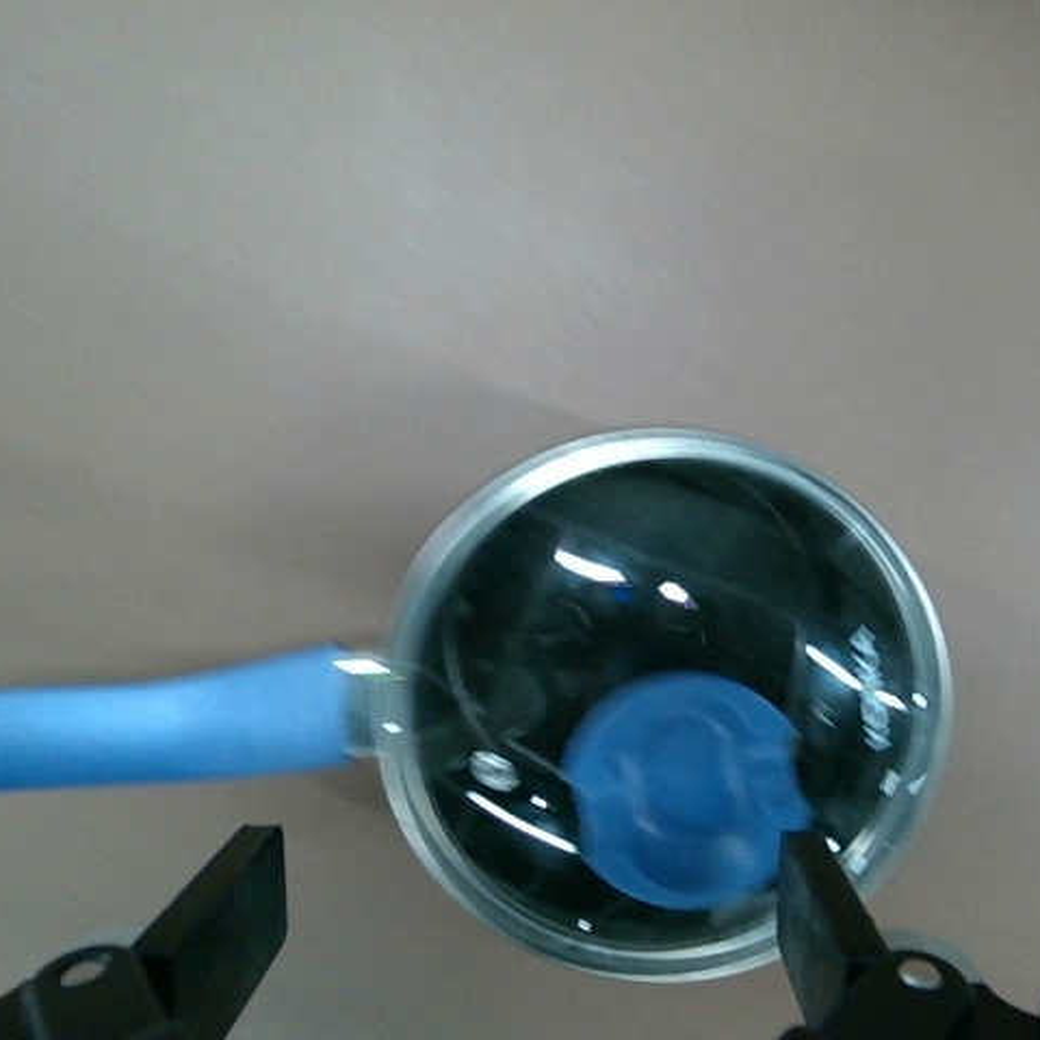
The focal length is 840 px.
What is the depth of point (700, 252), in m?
0.321
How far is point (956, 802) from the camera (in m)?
0.361
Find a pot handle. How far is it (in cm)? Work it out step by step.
Position in the image: (107, 735)
Edges: (133, 682), (144, 784)
Size in the image = √((144 - 133)² + (784 - 682)²) = 103 px
Physical size ≈ 2.9 cm
Depth = focal length · physical size / size in the image = 840 · 2.9 / 103 = 23.7 cm
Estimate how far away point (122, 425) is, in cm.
32.0
